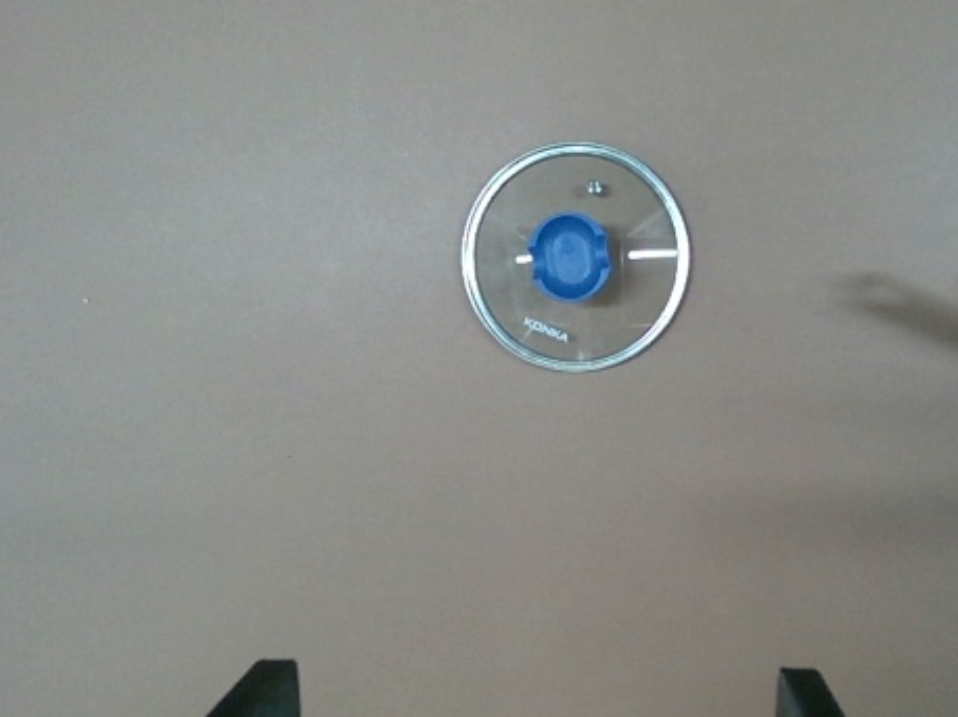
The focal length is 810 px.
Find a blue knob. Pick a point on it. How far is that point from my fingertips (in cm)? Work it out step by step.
Where the fingertips would meet: at (539, 714), depth ~ 16.4 cm
Blue knob: at (567, 247), depth ~ 56.3 cm
Ahead = object depth - fingertip depth = 56.3 - 16.4 = 39.9 cm
Right of the fingertips ~ -0.5 cm
Down from the fingertips ~ -17.4 cm
Distance = sqrt(ahead**2 + right**2 + down**2) = sqrt(39.9**2 + (-0.5)**2 + (-17.4)**2) = 43.5 cm
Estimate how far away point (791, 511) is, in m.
0.640
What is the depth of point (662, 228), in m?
0.615
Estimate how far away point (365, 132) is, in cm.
61.8
